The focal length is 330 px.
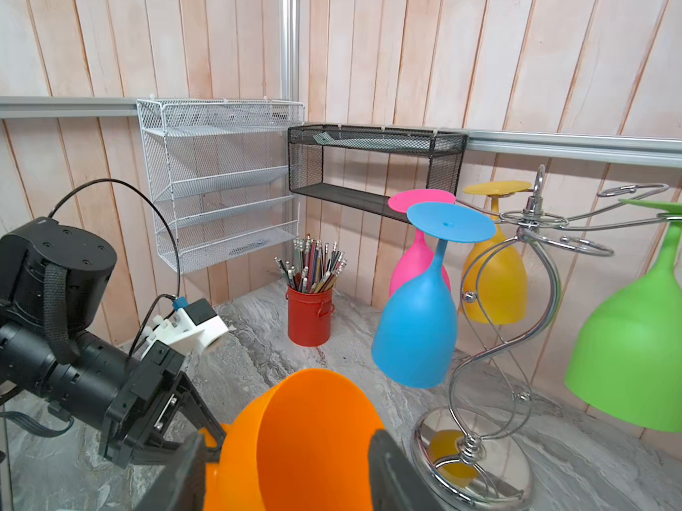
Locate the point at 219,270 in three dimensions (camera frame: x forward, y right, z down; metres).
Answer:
(0.838, -0.326, 0.037)

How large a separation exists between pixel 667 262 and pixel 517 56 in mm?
391

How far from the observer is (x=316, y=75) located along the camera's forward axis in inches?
31.88

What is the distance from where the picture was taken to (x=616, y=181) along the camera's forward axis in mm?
541

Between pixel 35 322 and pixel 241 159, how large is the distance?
0.625 meters

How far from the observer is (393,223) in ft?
2.560

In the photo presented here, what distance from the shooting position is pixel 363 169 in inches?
31.21

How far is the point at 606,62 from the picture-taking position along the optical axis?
1.704ft

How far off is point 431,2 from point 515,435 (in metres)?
0.683

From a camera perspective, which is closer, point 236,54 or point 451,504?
point 451,504

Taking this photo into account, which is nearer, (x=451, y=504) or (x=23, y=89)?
(x=451, y=504)

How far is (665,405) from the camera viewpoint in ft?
1.007

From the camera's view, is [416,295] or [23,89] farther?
[23,89]

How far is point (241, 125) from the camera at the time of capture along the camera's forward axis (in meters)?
0.665

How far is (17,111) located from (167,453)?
0.552 metres

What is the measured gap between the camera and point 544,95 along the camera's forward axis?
0.567m

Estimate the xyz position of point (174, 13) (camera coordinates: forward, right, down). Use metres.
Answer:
(0.609, -0.327, -0.445)

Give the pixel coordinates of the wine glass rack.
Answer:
(476,482)
